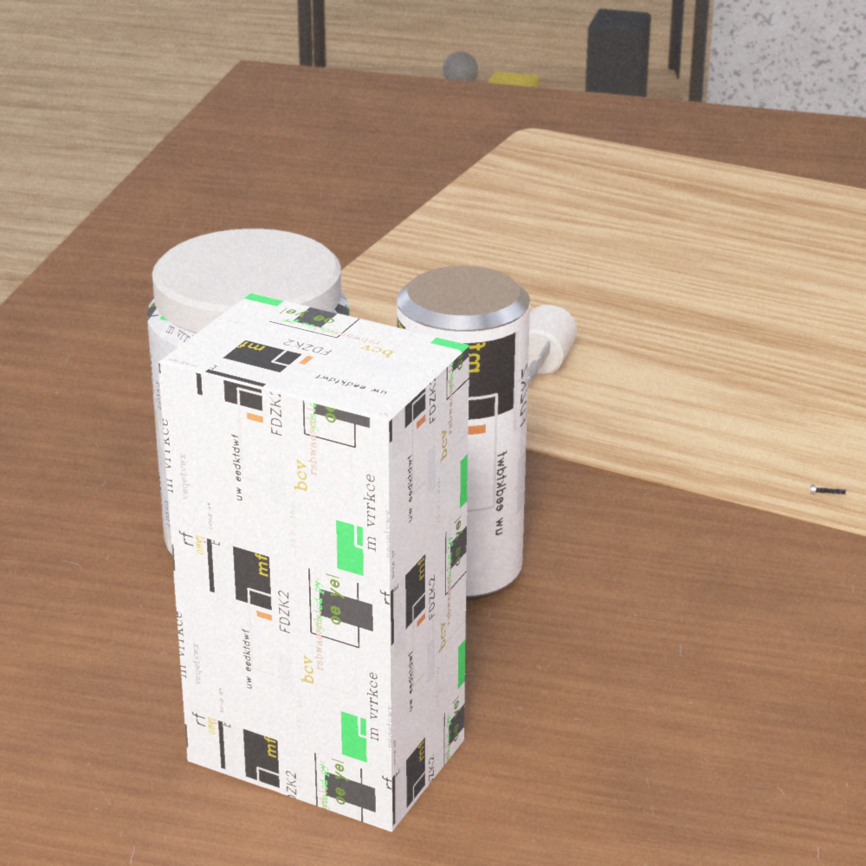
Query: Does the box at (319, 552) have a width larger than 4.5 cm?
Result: Yes
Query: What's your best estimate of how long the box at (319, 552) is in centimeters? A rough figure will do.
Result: 18
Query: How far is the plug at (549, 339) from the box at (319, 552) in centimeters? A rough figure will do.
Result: 35
